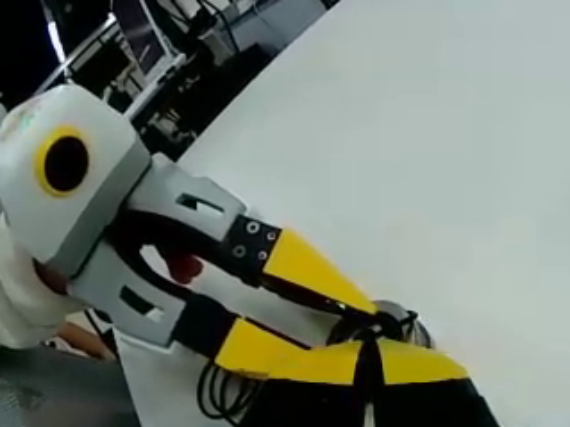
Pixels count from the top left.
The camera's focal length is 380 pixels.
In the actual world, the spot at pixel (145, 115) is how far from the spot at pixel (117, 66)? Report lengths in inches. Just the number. 123.9
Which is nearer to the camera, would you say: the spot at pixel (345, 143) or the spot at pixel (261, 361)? spot at pixel (261, 361)
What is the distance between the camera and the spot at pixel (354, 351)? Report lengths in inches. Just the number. 4.0
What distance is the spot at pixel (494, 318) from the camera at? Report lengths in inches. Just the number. 4.9
